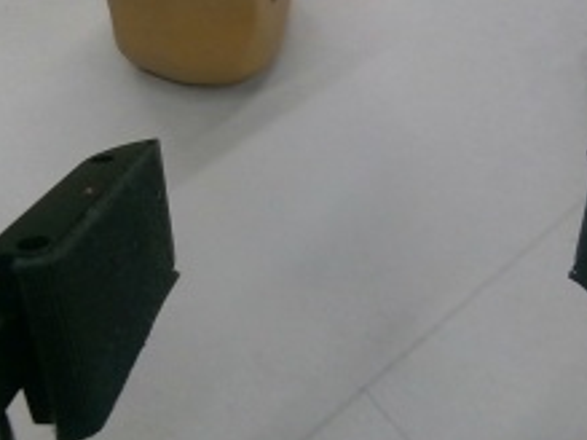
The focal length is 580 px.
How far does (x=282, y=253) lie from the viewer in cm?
20.3

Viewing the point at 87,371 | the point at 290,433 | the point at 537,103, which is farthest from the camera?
the point at 537,103

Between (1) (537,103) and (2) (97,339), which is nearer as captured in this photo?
(2) (97,339)

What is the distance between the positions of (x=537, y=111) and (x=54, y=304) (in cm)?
21.2

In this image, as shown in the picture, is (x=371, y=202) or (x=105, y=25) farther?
(x=105, y=25)

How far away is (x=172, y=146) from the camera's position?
228 mm

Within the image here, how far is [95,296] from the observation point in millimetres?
84

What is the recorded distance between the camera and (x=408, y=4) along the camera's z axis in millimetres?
265

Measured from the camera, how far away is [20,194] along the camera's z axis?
21.7 cm

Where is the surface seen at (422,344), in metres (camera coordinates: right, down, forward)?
(0.042, 0.040, 0.185)

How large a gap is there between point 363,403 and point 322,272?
46 millimetres

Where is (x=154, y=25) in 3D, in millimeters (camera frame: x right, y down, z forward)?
(-51, -72, 221)

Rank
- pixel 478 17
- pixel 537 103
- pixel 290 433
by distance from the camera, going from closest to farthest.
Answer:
pixel 290 433 < pixel 537 103 < pixel 478 17

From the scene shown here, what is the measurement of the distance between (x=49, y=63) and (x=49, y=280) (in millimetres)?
203

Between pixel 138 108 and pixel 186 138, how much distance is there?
0.083 ft

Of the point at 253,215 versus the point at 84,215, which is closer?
the point at 84,215

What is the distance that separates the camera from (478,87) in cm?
23.9

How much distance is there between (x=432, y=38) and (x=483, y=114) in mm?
45

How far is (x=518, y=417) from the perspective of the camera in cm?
17.2

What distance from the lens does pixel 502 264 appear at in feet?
0.652

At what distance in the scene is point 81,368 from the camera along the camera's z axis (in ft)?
0.262

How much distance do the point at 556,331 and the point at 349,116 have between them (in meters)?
0.112

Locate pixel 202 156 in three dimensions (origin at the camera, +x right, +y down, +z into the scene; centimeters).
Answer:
(-3.4, -2.4, 22.5)
